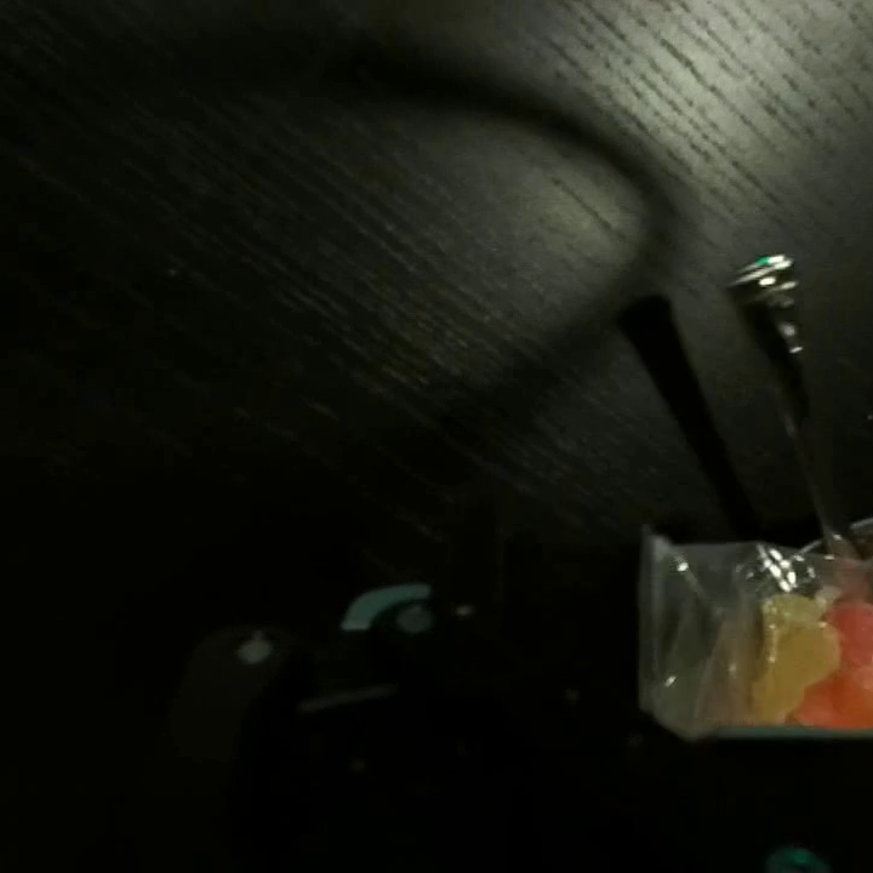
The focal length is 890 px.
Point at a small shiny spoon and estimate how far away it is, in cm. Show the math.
Location: (763, 289)
Edge pixels: (756, 261), (818, 524)
Apparent size = sqrt((818 - 756)^2 + (524 - 261)^2) = 270 px
Physical size ≈ 7.6 cm
Depth = focal length * physical size / apparent size = 890 * 7.6 / 270 = 25.1 cm
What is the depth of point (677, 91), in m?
0.222
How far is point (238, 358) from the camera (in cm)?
20.9
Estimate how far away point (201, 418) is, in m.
0.210
